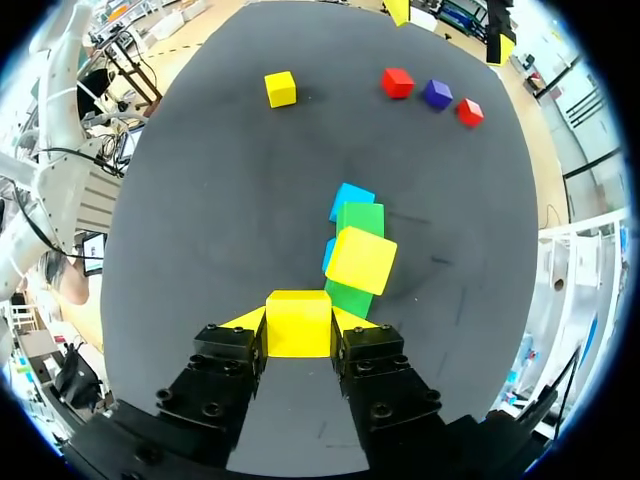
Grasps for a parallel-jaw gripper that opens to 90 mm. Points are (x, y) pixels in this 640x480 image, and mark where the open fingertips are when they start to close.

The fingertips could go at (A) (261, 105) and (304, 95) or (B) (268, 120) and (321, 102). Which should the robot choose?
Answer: A

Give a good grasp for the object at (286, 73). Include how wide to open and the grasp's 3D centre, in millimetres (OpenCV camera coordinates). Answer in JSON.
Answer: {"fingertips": [[259, 99], [302, 89]], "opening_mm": 52, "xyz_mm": [-30, -165, 211]}

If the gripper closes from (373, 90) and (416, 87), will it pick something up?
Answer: Yes

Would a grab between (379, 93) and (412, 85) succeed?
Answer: Yes

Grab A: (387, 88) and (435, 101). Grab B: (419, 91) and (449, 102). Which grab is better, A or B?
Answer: B

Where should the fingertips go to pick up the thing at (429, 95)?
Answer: [[414, 95], [456, 108]]

